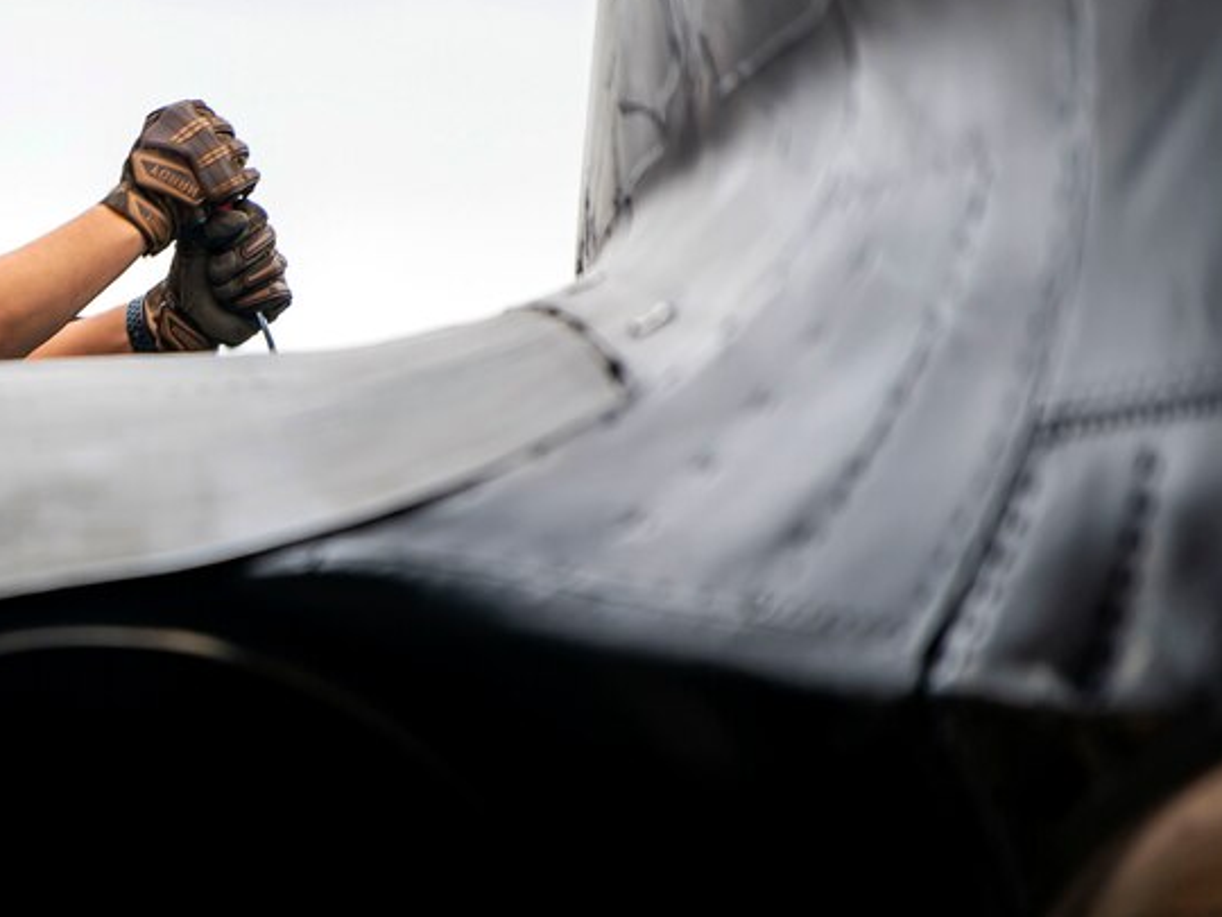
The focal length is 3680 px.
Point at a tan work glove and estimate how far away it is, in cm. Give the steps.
Pixel: (179, 170)
Opposite edges: (132, 225), (227, 123)
Apparent size = sqrt((227 - 132)**2 + (225 - 123)**2) = 139 px
True size ~ 11.8 cm
Depth = focal length * true size / apparent size = 3680 * 11.8 / 139 = 312.4 cm
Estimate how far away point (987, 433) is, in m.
2.111
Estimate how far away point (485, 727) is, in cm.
202.5
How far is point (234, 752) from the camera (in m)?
2.013
